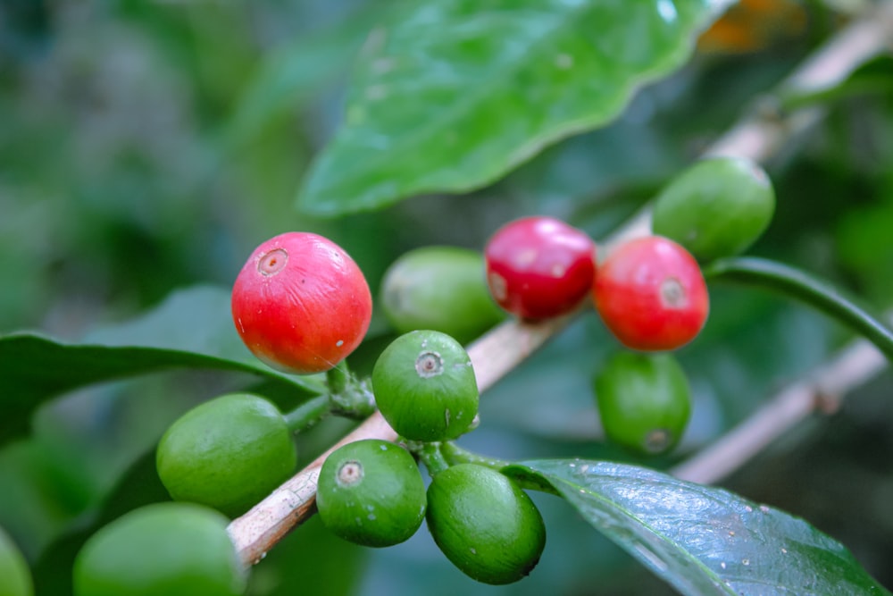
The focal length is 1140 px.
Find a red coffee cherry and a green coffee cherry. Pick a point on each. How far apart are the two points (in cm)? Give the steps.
Red coffee cherry: pixel (300, 303), depth ≈ 11.5 cm
Green coffee cherry: pixel (226, 454), depth ≈ 11.7 cm
Offset across the image ≈ 1.7 cm
Depth offset = 11.7 - 11.5 = 0.2 cm
Straight-line distance = √(offset across the image² + depth offset²) = √(1.7² + 0.2²) = 1.7 cm
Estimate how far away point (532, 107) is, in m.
0.167
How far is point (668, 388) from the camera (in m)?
0.143
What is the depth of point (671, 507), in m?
0.115
